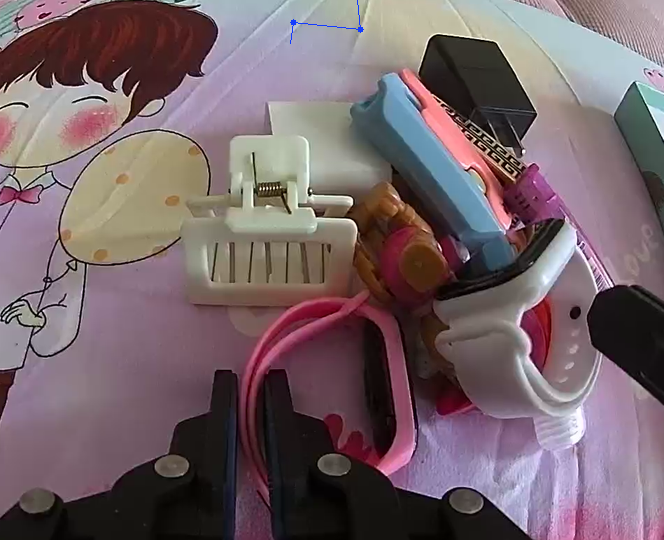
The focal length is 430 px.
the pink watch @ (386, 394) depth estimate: 12.3cm
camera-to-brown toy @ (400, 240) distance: 13.0cm
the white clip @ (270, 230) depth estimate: 11.6cm
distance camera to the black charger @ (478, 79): 17.7cm
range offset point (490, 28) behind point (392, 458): 14.0cm
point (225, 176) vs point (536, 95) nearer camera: point (225, 176)
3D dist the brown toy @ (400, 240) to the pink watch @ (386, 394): 4.6cm
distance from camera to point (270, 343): 12.7cm
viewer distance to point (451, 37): 18.7cm
